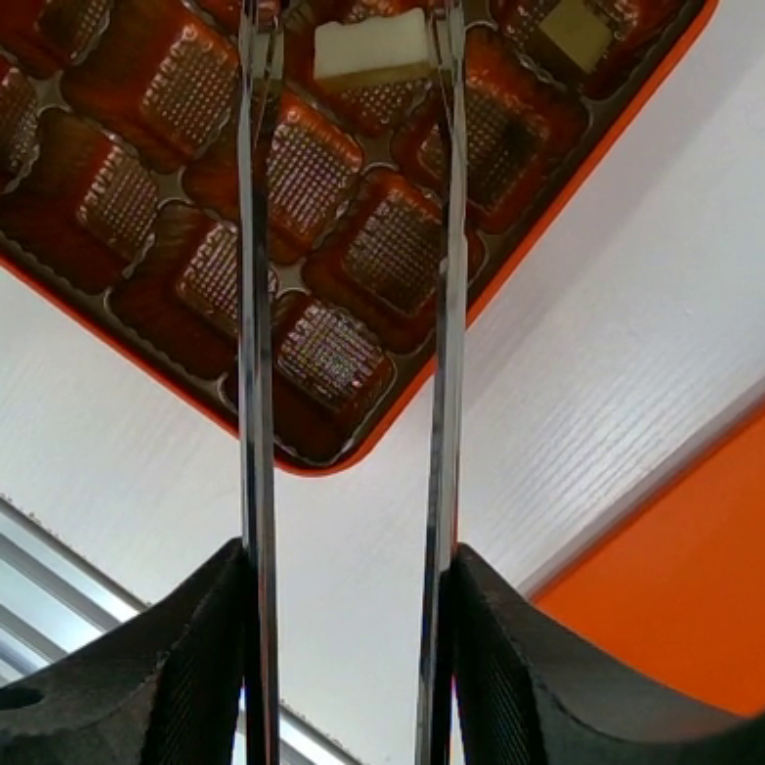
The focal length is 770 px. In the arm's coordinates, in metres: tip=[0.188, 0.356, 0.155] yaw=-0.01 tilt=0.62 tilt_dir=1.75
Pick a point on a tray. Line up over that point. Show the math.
Tray: pixel (61, 128)
Spot straight below the gripper: (405, 417)
Error right in the image ~ -0.103 m
Error up in the image ~ 0.095 m
Image right, in the arm's axes = (cos(yaw), sin(yaw)) = (cos(-0.01), sin(-0.01)) = (1.000, -0.010)
Image up, in the arm's axes = (-sin(yaw), cos(yaw)) = (0.010, 1.000)
Move = error right * image right + error up * image up = -0.103 * (1.000, -0.010) + 0.095 * (0.010, 1.000) = (-0.102, 0.096) m
New position = tip + move = (0.188, 0.356) + (-0.102, 0.096) = (0.086, 0.452) m
Distance to move = sqrt((-0.102)**2 + 0.096**2) = 0.140 m
Lined up already (within 0.02 m)? 0.140 >= 0.02, so no
